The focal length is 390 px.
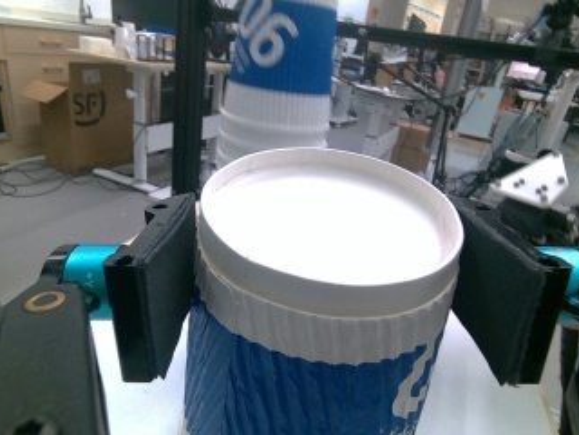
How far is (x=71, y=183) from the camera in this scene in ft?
7.286

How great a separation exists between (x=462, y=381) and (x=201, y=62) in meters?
1.208

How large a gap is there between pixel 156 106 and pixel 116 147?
44.0 centimetres

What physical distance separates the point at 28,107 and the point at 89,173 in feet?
1.789

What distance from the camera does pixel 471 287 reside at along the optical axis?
9.3 cm

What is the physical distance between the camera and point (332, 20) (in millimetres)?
243

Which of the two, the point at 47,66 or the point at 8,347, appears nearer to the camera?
the point at 8,347

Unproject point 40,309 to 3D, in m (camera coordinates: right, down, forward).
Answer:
(-0.041, 0.015, 0.063)

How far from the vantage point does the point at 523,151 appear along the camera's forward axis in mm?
2727

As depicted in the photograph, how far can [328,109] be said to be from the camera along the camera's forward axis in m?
0.265

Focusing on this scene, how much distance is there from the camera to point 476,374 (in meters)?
0.440

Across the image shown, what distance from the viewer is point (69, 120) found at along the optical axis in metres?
2.186

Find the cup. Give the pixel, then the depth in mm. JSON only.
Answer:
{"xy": [322, 299], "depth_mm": 72}

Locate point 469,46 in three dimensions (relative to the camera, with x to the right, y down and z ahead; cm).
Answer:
(45.0, -42.8, 98.5)

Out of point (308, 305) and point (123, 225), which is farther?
point (123, 225)

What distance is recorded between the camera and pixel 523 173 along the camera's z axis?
36.5 cm

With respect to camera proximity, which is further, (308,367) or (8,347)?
(308,367)

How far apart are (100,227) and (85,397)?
1.986 metres
